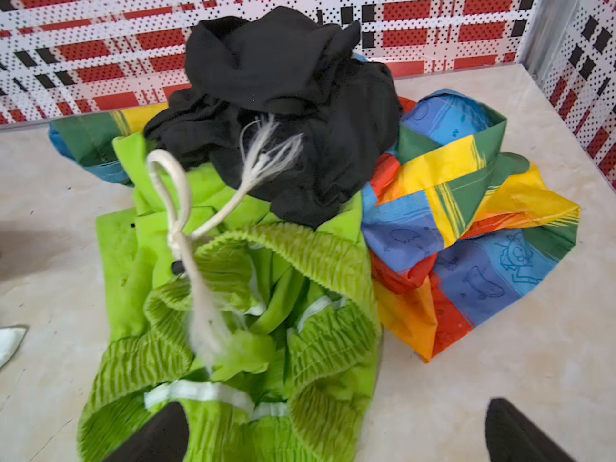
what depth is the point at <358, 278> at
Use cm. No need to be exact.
19 cm

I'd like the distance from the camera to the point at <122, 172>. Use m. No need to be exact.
0.39 m

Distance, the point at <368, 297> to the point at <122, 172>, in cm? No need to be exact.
33 cm

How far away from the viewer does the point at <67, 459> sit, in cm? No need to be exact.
27 cm

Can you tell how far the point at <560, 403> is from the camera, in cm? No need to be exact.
22 cm

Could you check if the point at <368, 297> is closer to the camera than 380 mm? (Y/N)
Y

